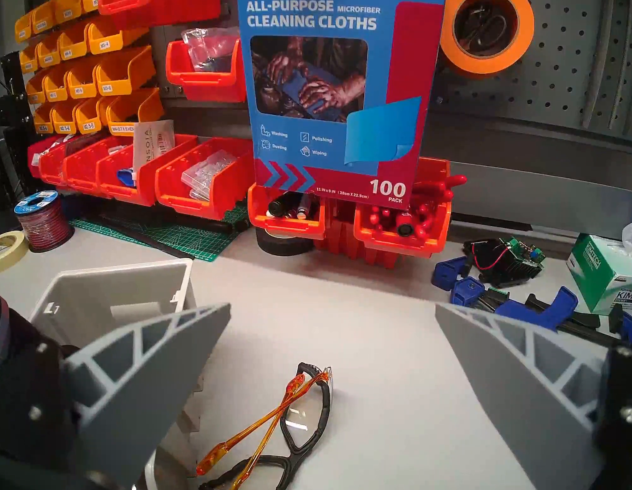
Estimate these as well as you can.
The spot at (x=252, y=161) sits 48.5 centimeters from the camera.
The estimated depth of the spot at (x=153, y=58) from the camera is 51.0 centimeters.
The distance from the camera to the spot at (x=508, y=89) comes out to 36.6 centimeters.
The camera is separated from the spot at (x=214, y=38) by 36.2 centimeters.
Of the two, the spot at (x=411, y=162) and the spot at (x=593, y=170), the farther is the spot at (x=593, y=170).
From the lens, the spot at (x=441, y=70) is about 38.1 centimeters away.
